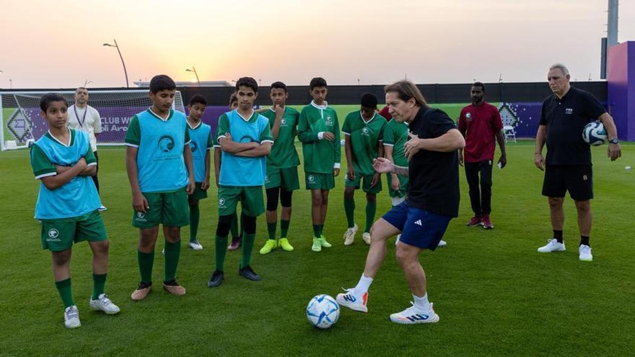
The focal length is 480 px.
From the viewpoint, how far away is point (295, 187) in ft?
21.1

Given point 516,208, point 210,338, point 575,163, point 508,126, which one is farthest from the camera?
point 508,126

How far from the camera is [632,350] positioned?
3389 mm

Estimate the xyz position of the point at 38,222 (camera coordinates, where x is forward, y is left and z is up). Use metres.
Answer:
(8.02, 4.62, -0.73)

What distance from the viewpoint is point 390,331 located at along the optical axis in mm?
3754

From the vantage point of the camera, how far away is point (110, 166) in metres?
18.1

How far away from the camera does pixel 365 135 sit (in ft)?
21.4

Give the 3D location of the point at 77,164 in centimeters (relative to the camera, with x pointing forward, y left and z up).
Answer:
(391, 194, 11)

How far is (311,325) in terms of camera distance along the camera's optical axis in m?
3.87

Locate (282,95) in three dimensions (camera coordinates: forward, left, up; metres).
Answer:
(6.14, 0.44, 1.05)

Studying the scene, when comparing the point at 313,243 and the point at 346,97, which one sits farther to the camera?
the point at 346,97

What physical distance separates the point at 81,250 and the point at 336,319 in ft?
13.2

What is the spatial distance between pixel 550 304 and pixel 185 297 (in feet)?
10.9

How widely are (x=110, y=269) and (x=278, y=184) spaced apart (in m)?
2.23

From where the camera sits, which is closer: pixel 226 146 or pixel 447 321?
pixel 447 321

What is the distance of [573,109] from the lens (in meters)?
5.68

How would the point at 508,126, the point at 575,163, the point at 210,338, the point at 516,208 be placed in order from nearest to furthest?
the point at 210,338 < the point at 575,163 < the point at 516,208 < the point at 508,126

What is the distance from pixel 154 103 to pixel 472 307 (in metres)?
3.38

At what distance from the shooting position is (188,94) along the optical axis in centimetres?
3294

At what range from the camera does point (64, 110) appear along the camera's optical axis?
13.1ft

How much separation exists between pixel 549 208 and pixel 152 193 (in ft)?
24.4

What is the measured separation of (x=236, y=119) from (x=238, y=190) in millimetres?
746

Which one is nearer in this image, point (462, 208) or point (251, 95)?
point (251, 95)
